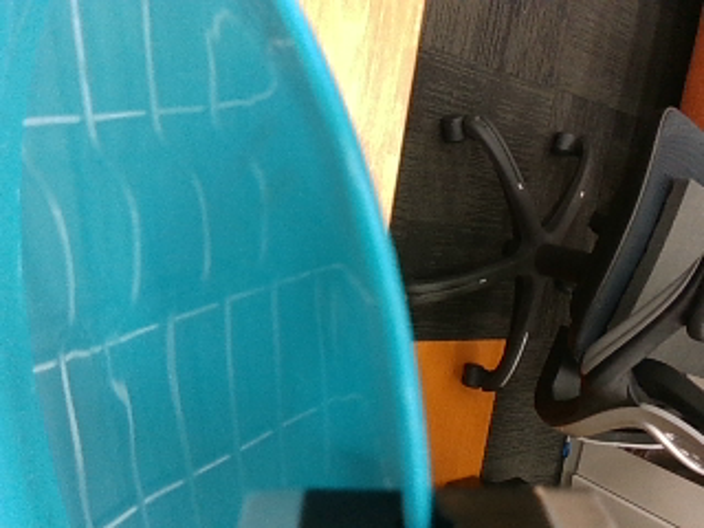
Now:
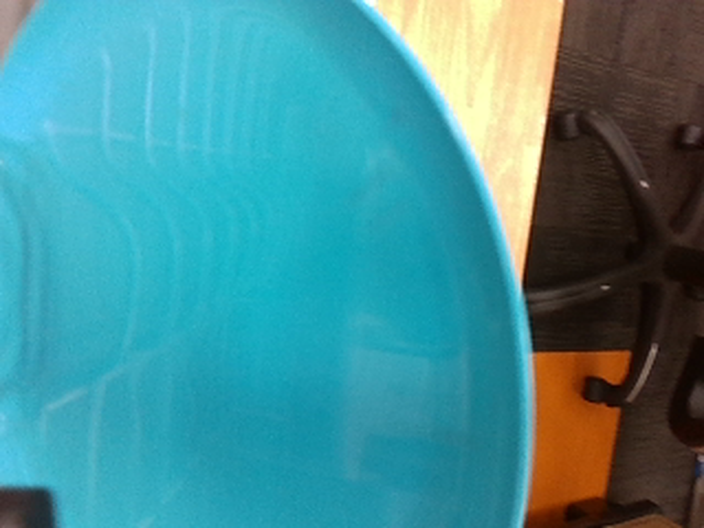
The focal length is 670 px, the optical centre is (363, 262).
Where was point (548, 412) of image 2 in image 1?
[430, 397]
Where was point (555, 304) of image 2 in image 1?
[438, 296]
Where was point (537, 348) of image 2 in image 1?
[422, 337]
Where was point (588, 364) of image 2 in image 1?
[467, 351]
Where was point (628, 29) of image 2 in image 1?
[511, 41]
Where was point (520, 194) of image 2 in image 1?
[384, 199]
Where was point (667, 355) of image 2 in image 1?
[540, 343]
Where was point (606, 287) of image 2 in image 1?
[483, 280]
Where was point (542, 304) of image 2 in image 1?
[426, 296]
